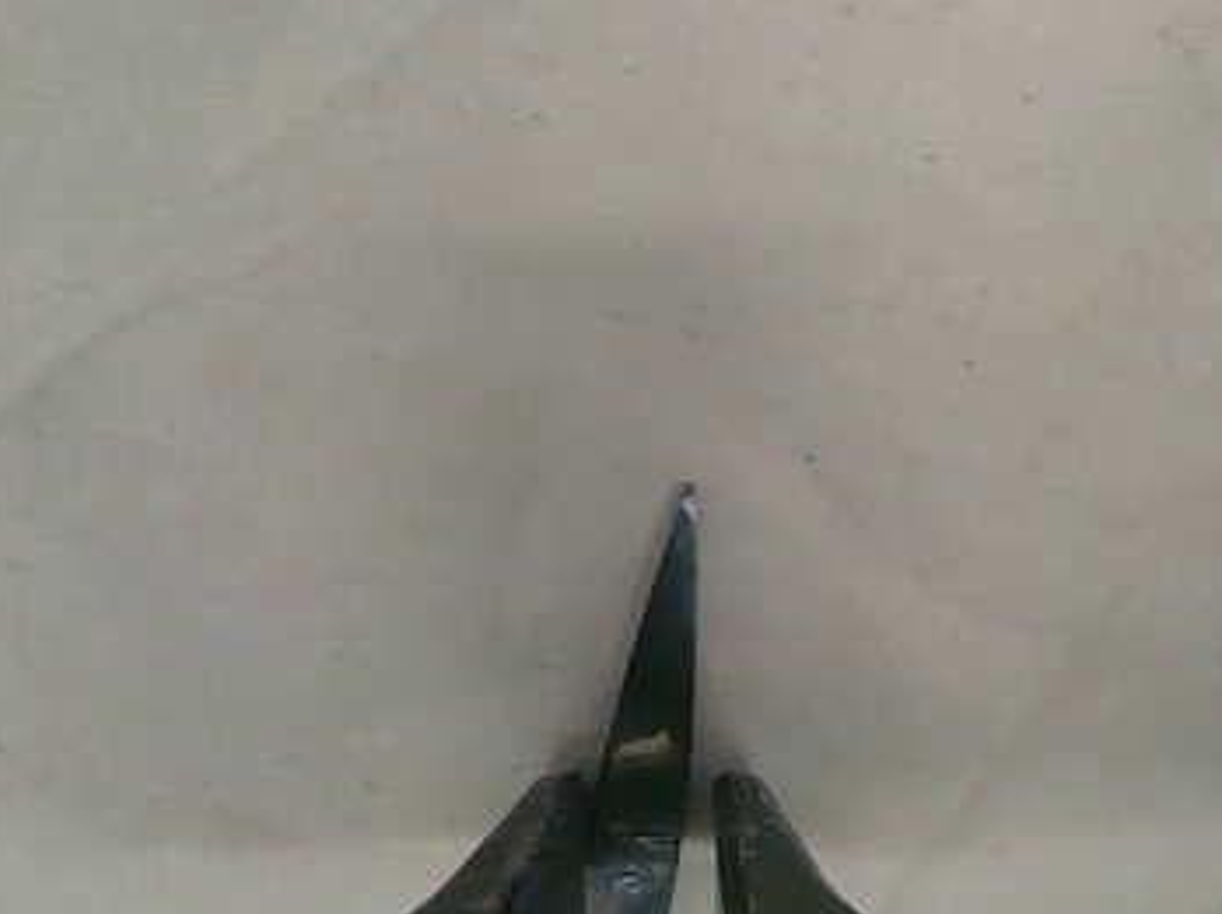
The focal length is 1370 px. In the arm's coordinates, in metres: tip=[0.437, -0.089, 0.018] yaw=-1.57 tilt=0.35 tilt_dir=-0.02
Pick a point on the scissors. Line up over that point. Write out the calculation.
Scissors: pixel (642, 800)
Spot straight below the gripper: (654, 793)
Error right in the image ≈ -0.001 m
Error up in the image ≈ 0.001 m
Image right, in the arm's axes = (cos(yaw), sin(yaw)) = (cos(-1.57), sin(-1.57)) = (0.001, -1.000)
Image up, in the arm's axes = (-sin(yaw), cos(yaw)) = (1.000, 0.001)
Move = error right * image right + error up * image up = -0.001 * (0.001, -1.000) + 0.001 * (1.000, 0.001) = (0.001, 0.001) m
Target = tip + move = (0.437, -0.089) + (0.001, 0.001) = (0.438, -0.088) m
Distance to move = sqrt(0.001^2 + 0.001^2) = 0.001 m
Lined up before moving (within 0.02 m)? 0.001 < 0.02, so yes
